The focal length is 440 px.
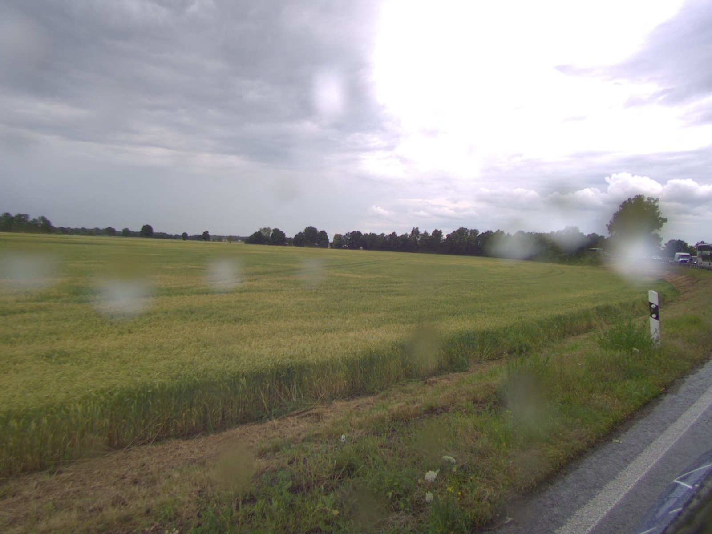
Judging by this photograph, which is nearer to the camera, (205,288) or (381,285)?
(205,288)

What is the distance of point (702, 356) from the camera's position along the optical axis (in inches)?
280

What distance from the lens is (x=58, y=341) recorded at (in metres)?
8.32

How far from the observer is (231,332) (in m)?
10.2

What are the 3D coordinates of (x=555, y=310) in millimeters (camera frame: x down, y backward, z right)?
(1457, -15725, 6903)

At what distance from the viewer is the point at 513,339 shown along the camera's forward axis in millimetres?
11208

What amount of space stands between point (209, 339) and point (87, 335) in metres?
2.60

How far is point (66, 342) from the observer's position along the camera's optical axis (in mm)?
8291

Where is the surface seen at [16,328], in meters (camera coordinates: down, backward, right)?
(1.34, -9.59, -7.65)

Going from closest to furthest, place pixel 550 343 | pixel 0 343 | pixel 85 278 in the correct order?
pixel 0 343 → pixel 550 343 → pixel 85 278

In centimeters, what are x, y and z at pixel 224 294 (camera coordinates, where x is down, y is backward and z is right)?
(111, -1816, -546)

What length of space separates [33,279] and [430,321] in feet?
66.2

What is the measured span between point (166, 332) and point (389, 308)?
8434 mm

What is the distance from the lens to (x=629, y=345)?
6885mm

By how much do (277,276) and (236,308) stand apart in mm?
16910

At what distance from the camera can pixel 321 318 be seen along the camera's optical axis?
42.5 feet

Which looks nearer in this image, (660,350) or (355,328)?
(660,350)

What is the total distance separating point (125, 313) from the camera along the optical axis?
38.8ft

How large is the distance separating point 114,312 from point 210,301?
4319 millimetres

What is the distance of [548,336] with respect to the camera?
43.4 feet

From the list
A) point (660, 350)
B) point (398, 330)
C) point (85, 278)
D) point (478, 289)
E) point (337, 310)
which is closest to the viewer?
point (660, 350)

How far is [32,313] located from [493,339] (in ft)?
40.4

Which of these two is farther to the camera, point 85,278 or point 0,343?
point 85,278
